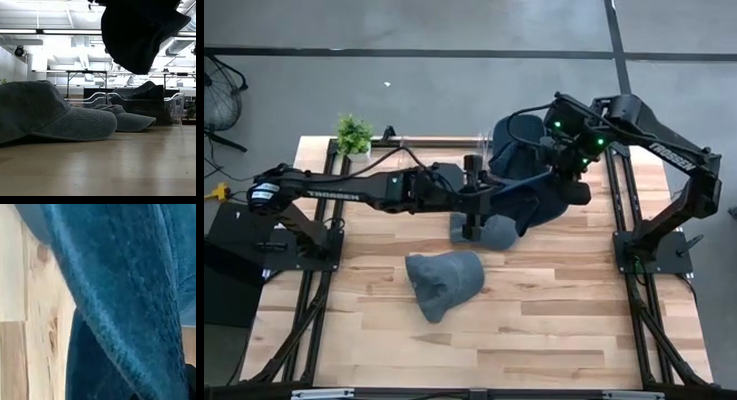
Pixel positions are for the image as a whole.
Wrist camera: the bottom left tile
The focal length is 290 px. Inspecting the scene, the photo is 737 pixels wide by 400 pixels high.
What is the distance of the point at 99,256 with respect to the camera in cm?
7.4

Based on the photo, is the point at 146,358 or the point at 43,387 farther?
the point at 43,387

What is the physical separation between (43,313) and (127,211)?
0.368 metres

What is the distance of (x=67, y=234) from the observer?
6.8 centimetres

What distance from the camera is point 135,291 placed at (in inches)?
3.12

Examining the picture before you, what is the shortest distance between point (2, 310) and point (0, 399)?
0.427 feet

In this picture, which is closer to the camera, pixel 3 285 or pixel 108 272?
pixel 108 272

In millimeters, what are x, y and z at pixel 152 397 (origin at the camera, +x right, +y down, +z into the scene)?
(14, 24, 71)

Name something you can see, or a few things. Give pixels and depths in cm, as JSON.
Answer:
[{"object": "blue hat", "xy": [157, 388], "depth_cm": 6.9}]

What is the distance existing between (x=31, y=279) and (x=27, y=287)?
13 mm

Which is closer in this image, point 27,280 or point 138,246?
point 138,246

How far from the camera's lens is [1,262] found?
0.466 m

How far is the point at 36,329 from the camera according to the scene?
1.447ft

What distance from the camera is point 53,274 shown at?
44.3cm

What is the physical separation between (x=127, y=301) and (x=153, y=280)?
1.5 cm

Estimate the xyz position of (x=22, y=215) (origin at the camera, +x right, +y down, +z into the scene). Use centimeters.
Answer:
(-10.5, -12.2, 45.2)

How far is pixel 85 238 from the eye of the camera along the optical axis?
7.2 centimetres

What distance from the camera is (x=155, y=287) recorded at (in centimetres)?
8.6
